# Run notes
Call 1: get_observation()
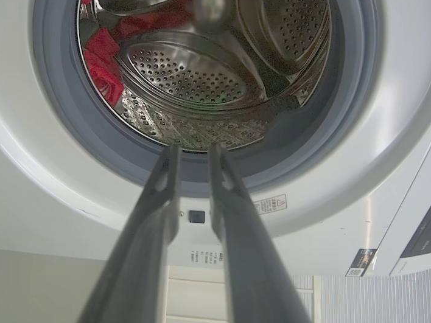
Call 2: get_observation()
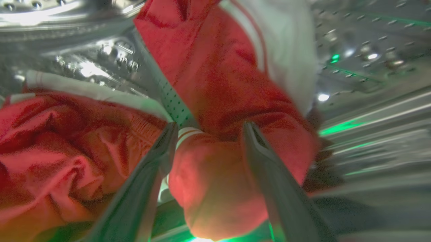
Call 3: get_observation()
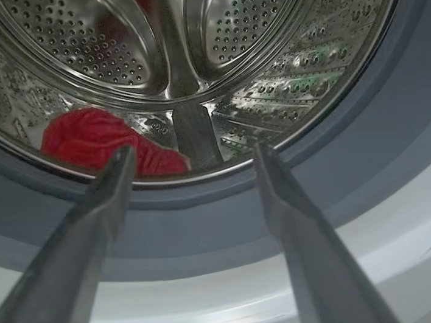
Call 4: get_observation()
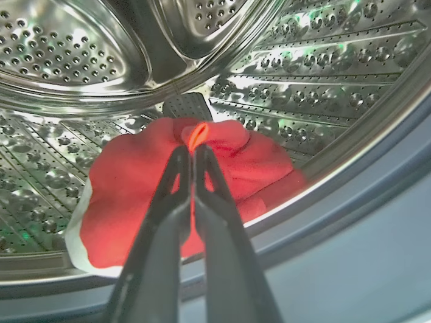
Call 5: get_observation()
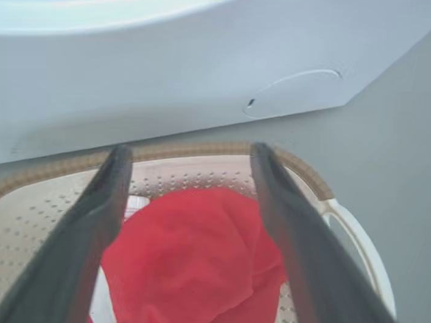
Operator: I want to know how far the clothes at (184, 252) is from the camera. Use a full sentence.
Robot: The distance between the lens and the clothes at (184, 252) is 11 in.
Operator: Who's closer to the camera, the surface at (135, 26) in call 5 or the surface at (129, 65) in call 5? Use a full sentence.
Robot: Between the surface at (135, 26) in call 5 and the surface at (129, 65) in call 5, the one more in the foreground is the surface at (135, 26) in call 5.
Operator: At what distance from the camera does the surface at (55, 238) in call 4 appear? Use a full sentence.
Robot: The distance from the camera to the surface at (55, 238) in call 4 comes out to 8 in.
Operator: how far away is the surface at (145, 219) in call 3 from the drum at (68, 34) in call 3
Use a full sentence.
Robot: The actual distance between the drum at (68, 34) in call 3 and the surface at (145, 219) in call 3 is close to 13 in.
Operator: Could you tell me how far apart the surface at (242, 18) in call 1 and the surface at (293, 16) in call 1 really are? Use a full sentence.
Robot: The Euclidean distance from the surface at (242, 18) in call 1 to the surface at (293, 16) in call 1 measures 4 in.
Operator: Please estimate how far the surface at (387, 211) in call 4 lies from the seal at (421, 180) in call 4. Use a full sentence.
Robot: Going straight from the surface at (387, 211) in call 4 to the seal at (421, 180) in call 4 covers 1 in.
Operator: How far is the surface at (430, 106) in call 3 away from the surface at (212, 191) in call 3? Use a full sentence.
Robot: The distance of the surface at (430, 106) in call 3 from the surface at (212, 191) in call 3 is about 7 in.
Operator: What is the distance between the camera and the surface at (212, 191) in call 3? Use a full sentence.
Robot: The distance from the camera to the surface at (212, 191) in call 3 is 11 in.
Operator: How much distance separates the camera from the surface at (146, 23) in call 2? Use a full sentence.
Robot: The depth of the surface at (146, 23) in call 2 is 8 in.
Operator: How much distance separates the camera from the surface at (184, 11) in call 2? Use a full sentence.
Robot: Seen from the camera, the surface at (184, 11) in call 2 lies at a depth of 8 in.
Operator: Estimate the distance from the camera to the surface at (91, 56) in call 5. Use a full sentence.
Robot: The depth at the surface at (91, 56) in call 5 is 9 in.
